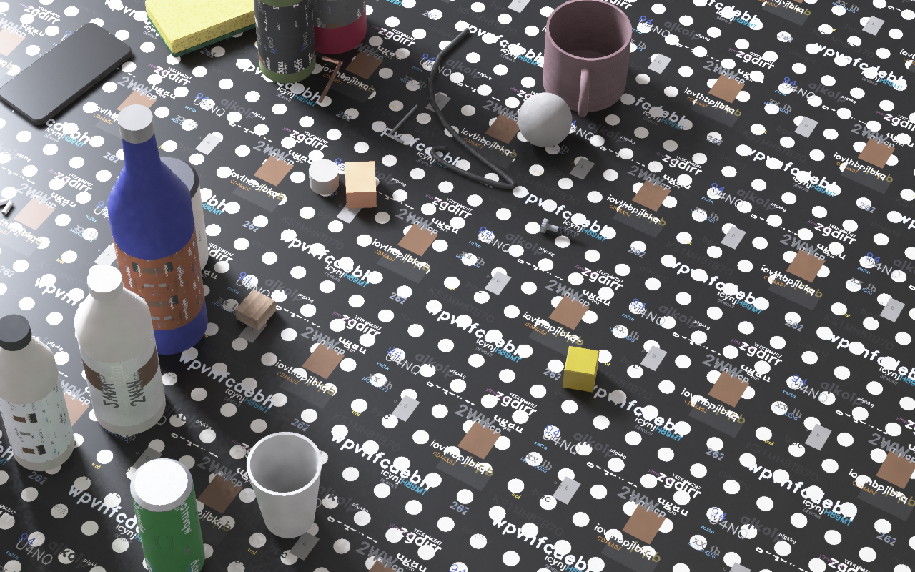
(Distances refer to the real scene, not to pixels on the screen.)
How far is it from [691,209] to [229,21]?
0.543 metres

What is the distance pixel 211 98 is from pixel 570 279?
0.444 m

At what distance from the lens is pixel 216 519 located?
1881 millimetres

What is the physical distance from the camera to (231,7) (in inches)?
88.13

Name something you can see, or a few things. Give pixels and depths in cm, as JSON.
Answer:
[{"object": "ball", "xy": [545, 119], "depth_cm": 211.5}, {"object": "block", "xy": [255, 309], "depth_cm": 200.4}]

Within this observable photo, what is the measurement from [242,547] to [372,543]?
118 mm

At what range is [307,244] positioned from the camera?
81.68 inches

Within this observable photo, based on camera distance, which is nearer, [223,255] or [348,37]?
[223,255]

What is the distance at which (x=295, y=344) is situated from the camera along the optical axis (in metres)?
2.000

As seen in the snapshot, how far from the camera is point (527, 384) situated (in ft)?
6.484

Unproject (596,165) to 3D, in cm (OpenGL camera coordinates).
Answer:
(14.5, 12.6, -214.4)

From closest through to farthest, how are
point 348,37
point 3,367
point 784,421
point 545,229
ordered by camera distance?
point 3,367 → point 784,421 → point 545,229 → point 348,37

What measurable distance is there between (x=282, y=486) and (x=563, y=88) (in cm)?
55.7

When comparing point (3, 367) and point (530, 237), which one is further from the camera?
point (530, 237)

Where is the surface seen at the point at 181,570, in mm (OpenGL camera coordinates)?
(-244, -251, -1818)

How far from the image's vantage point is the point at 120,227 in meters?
1.847

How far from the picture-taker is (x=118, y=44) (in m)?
2.226

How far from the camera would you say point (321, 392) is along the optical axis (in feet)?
6.454
